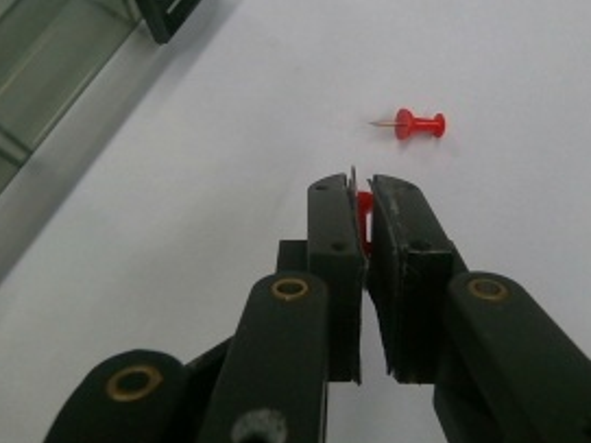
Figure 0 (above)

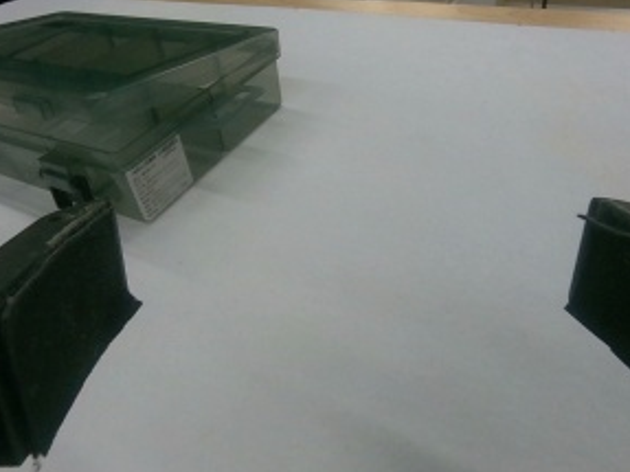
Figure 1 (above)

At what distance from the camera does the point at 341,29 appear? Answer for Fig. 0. I'd say 5.6 inches.
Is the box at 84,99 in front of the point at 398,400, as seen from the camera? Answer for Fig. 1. no
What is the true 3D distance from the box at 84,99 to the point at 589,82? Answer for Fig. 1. Just about 11.1 inches.
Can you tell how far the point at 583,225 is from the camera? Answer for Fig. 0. Roughly 5.5 inches.
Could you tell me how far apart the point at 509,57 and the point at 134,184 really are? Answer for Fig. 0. approx 4.8 inches
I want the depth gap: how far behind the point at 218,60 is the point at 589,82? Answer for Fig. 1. 1.5 inches farther.
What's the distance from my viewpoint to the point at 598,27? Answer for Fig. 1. Depth: 15.3 inches.
